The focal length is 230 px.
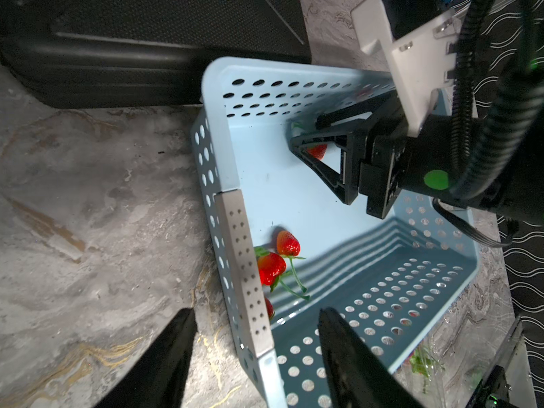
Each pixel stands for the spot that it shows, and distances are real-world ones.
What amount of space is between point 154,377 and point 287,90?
164mm

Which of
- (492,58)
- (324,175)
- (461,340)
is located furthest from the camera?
(492,58)

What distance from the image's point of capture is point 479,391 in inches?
18.29

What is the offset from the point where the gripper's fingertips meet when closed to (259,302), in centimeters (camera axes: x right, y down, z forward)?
(-0.2, 0.6, 3.5)

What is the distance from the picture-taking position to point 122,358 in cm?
15.2

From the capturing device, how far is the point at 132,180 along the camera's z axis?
15.9 cm

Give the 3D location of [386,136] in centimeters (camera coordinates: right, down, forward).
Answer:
(8.0, -4.4, 16.2)

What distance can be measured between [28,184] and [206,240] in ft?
0.38

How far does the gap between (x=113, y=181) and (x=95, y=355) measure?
0.347 ft

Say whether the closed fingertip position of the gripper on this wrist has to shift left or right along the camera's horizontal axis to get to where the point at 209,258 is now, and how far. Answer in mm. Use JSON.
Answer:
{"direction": "left", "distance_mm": 48}

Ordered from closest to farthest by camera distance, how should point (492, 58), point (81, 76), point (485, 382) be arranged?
point (81, 76)
point (485, 382)
point (492, 58)

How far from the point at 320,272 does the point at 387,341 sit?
0.261ft

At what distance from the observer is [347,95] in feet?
0.69

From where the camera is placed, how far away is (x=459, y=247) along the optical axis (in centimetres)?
29.7

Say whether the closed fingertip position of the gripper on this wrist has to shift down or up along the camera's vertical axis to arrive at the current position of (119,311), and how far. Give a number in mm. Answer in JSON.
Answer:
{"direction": "down", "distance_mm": 21}

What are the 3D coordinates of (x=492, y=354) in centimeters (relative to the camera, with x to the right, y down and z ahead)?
(46.8, 30.0, 52.1)

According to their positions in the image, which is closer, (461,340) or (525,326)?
(461,340)

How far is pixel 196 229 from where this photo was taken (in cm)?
18.4

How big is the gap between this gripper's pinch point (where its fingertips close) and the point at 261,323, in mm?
40

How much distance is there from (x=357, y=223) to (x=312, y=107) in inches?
6.03

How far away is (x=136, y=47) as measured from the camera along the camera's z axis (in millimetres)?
109

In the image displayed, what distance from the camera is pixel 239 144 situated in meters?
0.21

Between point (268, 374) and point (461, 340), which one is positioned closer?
point (268, 374)

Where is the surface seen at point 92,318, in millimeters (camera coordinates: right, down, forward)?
(-116, 69, 143)

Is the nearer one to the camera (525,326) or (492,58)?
(492,58)

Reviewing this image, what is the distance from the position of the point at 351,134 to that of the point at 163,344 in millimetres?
168

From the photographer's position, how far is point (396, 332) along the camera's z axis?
21.3 centimetres
